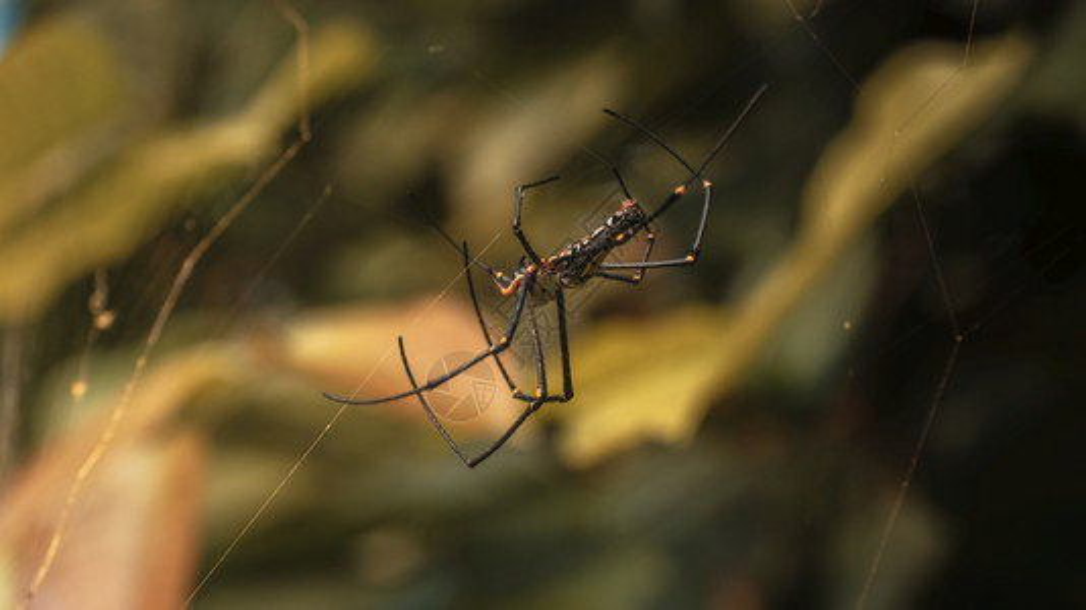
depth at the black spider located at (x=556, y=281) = 37 cm
